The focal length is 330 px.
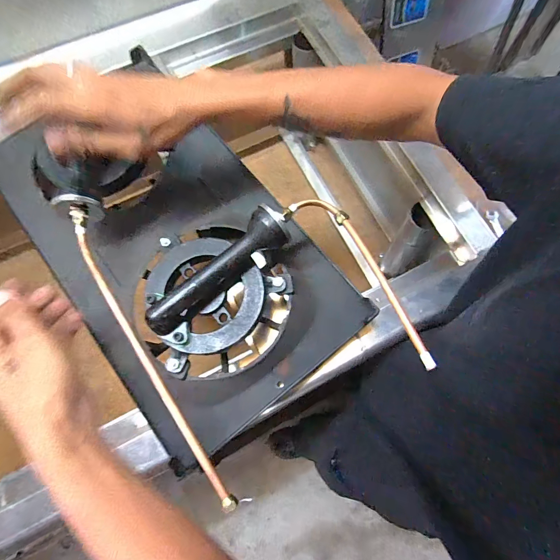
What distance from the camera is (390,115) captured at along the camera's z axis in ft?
1.103

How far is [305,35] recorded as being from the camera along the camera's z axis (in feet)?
1.964

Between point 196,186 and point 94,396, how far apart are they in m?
0.482

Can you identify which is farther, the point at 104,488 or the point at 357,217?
the point at 357,217

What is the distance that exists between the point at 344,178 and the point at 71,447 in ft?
2.324

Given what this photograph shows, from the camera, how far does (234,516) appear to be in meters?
1.216

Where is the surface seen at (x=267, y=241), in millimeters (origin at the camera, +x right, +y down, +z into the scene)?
(-12, -40, 359)

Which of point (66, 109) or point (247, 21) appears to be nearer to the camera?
point (66, 109)

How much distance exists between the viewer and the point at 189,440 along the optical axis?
334 millimetres

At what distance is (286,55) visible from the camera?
60.3 centimetres

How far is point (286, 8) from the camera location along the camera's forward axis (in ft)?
1.973

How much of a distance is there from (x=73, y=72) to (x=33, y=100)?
0.138ft

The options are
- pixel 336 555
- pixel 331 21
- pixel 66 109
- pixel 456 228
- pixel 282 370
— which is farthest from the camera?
pixel 336 555

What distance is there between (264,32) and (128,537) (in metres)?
0.718

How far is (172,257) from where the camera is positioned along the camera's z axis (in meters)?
0.395

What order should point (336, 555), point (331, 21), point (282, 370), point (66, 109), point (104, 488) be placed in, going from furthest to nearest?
point (336, 555) → point (331, 21) → point (282, 370) → point (66, 109) → point (104, 488)

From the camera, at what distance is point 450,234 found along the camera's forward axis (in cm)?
47.1

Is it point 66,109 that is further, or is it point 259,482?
point 259,482

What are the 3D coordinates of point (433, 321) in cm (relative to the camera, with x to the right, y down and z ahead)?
(19.6, 5.3, 40.6)

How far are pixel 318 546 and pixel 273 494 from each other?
0.241 m

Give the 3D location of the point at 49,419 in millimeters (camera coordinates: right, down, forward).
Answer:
(-166, 102, 252)

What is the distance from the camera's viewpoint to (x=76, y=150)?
12.89 inches

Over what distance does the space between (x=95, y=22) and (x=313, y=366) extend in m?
0.654
